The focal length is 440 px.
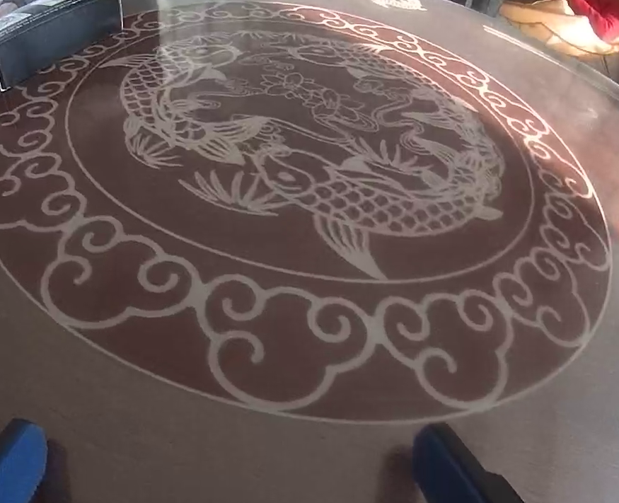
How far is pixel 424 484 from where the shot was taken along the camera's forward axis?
0.333 feet

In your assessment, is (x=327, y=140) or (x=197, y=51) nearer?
(x=327, y=140)

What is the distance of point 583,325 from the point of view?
16.0 centimetres

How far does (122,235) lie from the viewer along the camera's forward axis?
14.6 centimetres

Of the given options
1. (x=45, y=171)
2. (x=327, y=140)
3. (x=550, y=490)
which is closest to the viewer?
(x=550, y=490)

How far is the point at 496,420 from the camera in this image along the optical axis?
126 mm

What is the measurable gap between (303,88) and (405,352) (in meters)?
0.159

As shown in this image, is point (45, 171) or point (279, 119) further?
point (279, 119)

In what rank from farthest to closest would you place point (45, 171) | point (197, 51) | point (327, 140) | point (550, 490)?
point (197, 51) > point (327, 140) > point (45, 171) > point (550, 490)

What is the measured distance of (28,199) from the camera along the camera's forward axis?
150mm

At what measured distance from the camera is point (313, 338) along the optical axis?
5.26 inches

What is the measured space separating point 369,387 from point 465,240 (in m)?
0.082

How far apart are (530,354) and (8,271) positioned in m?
0.193

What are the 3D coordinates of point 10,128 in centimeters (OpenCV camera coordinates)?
(-14.9, -6.9, 18.0)

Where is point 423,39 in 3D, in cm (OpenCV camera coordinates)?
(10.2, -17.8, 32.8)

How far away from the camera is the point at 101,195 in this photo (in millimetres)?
157

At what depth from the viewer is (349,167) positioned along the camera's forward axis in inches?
7.53

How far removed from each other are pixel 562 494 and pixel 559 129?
255 millimetres

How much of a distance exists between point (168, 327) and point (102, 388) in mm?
28

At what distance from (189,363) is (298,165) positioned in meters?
0.101

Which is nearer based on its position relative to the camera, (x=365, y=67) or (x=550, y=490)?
(x=550, y=490)

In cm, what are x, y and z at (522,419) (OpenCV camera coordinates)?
(7.5, 5.3, 12.8)

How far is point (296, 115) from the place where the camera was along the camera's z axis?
212 mm
